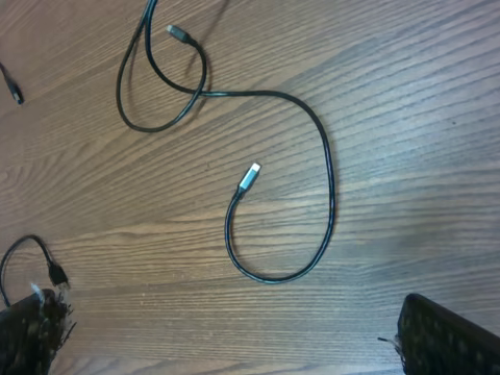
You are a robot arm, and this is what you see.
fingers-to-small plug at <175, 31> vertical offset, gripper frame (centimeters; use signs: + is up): +7.2
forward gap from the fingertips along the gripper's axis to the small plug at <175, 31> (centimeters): 33.2
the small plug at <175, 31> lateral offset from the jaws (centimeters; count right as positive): -6.9
